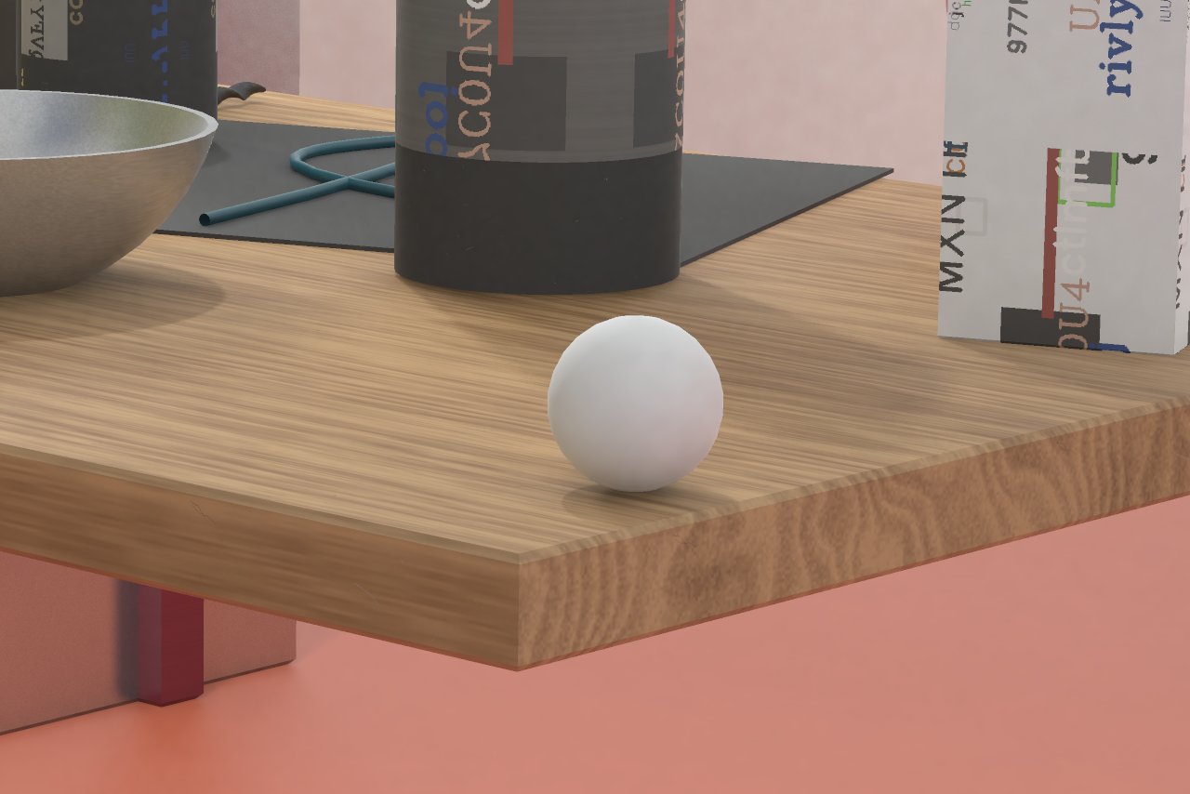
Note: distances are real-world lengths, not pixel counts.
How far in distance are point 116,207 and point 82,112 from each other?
113 millimetres

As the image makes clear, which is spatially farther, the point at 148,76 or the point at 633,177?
the point at 148,76

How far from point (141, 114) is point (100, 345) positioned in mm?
164

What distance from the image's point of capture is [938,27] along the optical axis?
514.3 cm

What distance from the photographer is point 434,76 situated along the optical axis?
1.521 meters

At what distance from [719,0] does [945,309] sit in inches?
146.68

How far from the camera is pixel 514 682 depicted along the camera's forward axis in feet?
12.289

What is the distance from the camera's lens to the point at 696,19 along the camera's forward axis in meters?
5.181

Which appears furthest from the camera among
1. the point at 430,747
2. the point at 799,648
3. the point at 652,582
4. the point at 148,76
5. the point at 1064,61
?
the point at 799,648

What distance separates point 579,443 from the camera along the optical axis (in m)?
1.240

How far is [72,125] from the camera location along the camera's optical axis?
1596mm

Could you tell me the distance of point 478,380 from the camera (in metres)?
1.394

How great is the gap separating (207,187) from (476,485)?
474 mm

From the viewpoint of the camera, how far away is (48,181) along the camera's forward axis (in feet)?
4.816

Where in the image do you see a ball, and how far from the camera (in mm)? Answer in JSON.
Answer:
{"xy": [635, 403], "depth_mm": 1233}

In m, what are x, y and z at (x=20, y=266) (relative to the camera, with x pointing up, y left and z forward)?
(0.038, 0.168, 1.490)

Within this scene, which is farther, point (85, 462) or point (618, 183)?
point (618, 183)

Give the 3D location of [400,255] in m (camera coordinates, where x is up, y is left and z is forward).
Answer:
(0.043, 0.059, 1.548)
